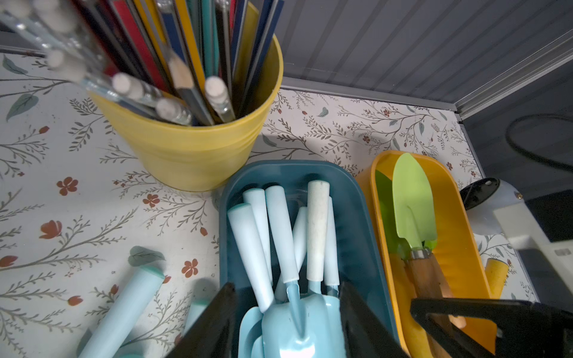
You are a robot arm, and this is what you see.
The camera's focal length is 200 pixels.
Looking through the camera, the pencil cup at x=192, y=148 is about 11.0 cm away.
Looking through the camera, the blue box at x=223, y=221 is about 17.5 cm away.
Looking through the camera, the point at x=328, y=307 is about 20.8 cm away.
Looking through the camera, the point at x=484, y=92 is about 50.2 cm away.
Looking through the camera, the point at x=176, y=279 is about 20.5 cm away.
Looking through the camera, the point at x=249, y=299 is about 21.7 cm away.
